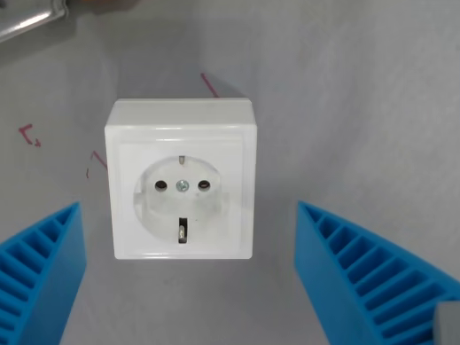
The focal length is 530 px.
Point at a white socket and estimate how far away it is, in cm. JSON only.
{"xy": [181, 155], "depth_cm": 21.3}
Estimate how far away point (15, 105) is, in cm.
25.3
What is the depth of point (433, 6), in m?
0.234
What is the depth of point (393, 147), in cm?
26.1
